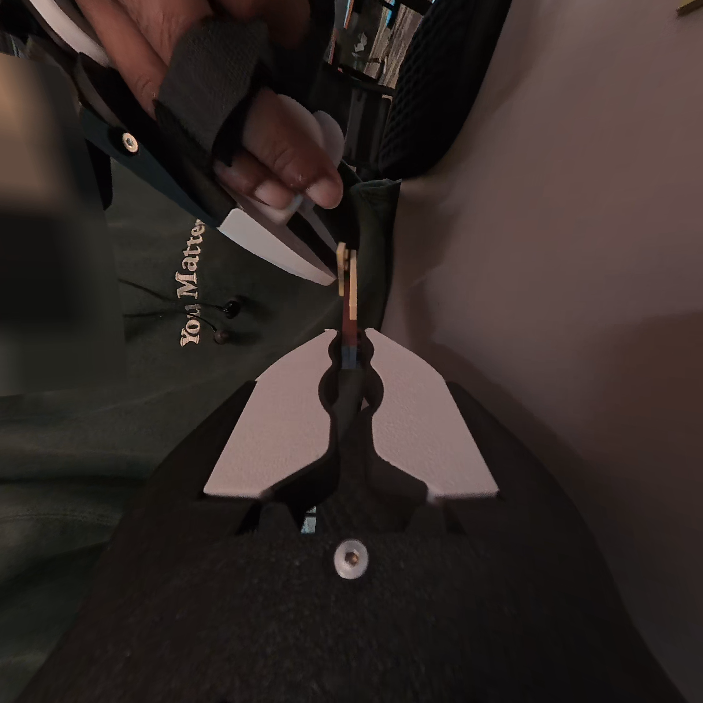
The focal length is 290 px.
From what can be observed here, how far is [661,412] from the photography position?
7.3 cm

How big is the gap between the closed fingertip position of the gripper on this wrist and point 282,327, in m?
0.13

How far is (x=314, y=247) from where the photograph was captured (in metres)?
0.16

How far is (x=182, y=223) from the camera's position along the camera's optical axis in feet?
0.83

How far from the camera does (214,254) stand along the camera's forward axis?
0.25m

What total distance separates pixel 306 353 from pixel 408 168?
0.736ft

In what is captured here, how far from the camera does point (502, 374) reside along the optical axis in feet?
0.41

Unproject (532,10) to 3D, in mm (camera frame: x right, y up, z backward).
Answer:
(92, 173, -149)

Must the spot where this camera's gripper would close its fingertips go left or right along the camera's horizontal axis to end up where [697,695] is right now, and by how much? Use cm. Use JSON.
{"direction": "right", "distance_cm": 7.0}

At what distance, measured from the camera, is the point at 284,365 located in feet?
0.34

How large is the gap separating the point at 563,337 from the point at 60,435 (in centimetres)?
32.3

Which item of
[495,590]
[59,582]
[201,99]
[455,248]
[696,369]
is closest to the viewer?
[495,590]

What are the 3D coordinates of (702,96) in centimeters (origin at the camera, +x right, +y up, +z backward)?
(9.2, 6.7, -7.7)

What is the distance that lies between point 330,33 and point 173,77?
0.08 meters

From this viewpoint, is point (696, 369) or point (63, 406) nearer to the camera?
point (696, 369)

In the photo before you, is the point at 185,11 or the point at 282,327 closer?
the point at 185,11

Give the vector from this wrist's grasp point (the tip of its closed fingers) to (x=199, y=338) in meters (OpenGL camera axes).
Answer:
(-0.128, 0.003, -0.104)

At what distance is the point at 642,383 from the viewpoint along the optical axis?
0.08 meters

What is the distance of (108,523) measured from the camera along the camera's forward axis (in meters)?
0.22

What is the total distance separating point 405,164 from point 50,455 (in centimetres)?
35.7

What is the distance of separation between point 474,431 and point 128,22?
162mm

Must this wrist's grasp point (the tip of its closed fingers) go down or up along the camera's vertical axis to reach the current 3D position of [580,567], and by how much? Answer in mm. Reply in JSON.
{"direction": "down", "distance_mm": 47}

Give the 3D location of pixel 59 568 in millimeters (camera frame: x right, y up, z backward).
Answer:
(-202, -150, -204)

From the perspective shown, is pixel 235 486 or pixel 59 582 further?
pixel 59 582

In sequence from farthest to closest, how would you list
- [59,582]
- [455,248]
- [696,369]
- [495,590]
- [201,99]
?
[59,582], [455,248], [201,99], [696,369], [495,590]

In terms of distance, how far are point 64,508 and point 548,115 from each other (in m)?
0.37

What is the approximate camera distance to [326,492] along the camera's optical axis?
0.250 ft
